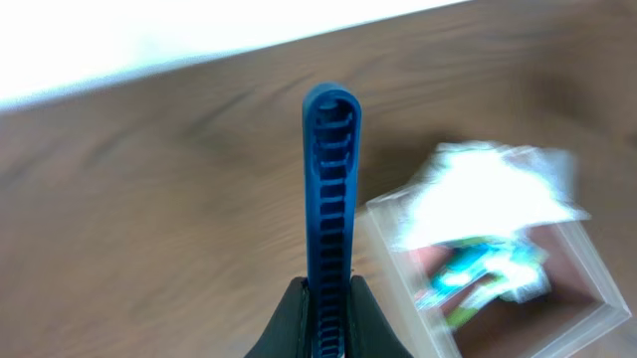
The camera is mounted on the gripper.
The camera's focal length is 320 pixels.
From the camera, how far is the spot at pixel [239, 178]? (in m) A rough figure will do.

The estimated depth of the spot at pixel [239, 178] from the camera is 0.39 metres.

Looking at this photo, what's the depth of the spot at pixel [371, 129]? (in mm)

The distance from the camera to the spot at pixel [371, 129] is 441 millimetres.

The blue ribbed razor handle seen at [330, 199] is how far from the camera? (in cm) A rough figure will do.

Seen from the camera, the blue ribbed razor handle seen at [330, 199] lies at a depth of 7 centimetres.

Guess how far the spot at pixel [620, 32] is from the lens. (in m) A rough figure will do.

The spot at pixel [620, 32] has a depth from the camera of 0.61 metres.

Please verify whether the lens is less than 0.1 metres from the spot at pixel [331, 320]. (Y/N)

Y.

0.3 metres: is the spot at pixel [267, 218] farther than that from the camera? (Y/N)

Y.

